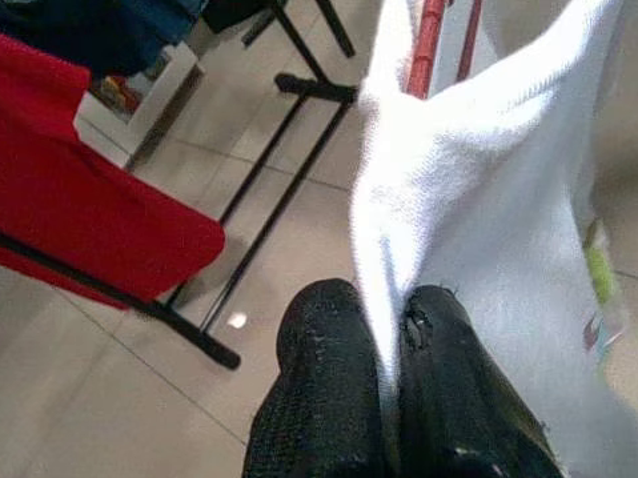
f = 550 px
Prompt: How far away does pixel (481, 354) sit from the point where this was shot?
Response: 7 cm

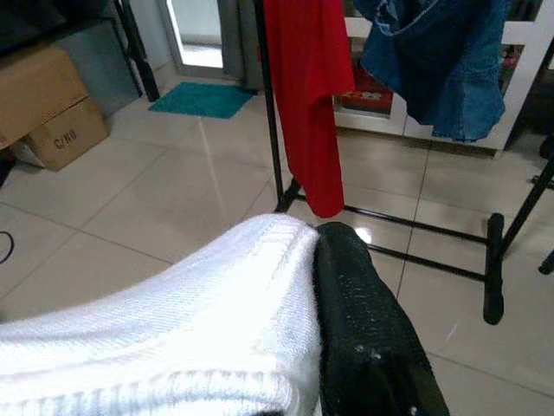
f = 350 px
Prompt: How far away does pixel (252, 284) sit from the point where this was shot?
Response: 7 cm

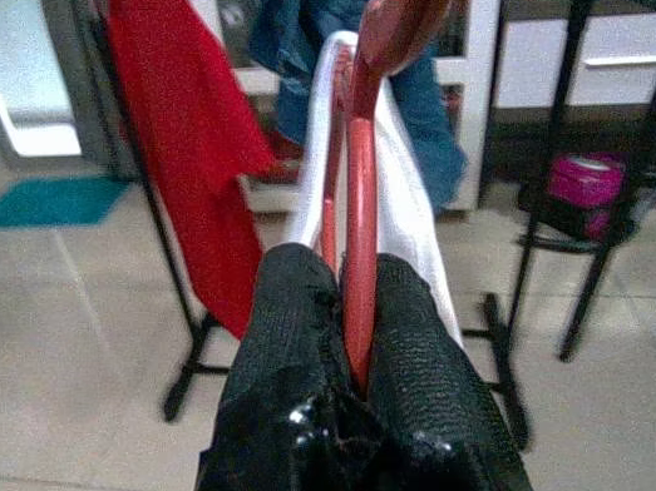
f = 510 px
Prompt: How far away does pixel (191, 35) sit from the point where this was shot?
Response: 56 cm

